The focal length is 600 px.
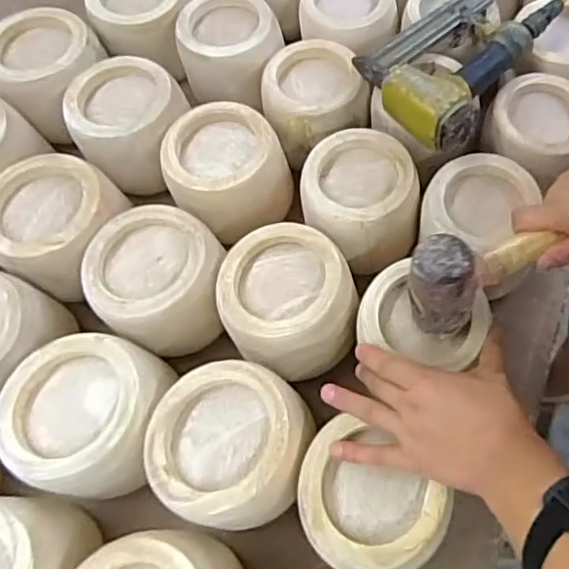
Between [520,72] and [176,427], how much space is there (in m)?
0.513

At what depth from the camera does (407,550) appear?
501 mm

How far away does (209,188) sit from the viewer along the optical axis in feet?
2.139

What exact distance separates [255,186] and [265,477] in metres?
0.288

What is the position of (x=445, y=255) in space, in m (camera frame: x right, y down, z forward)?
(0.136, -0.026, 0.484)

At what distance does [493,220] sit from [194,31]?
0.435 metres

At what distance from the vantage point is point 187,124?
2.251ft

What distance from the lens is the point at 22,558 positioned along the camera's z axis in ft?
1.834

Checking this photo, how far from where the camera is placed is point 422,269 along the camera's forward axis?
1.594 ft

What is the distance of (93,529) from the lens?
2.073 ft

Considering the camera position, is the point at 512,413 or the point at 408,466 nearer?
the point at 512,413

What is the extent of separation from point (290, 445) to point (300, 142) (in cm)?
33.8

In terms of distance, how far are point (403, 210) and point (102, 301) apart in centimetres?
30.1

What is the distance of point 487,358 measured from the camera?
519mm

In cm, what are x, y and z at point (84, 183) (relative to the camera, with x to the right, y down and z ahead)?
(-20.1, -11.5, 68.2)

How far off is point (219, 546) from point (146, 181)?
40.2cm

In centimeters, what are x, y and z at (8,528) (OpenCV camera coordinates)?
(-20.1, 17.8, 57.1)

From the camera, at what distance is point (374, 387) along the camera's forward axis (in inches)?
21.38

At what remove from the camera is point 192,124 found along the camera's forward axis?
689 millimetres
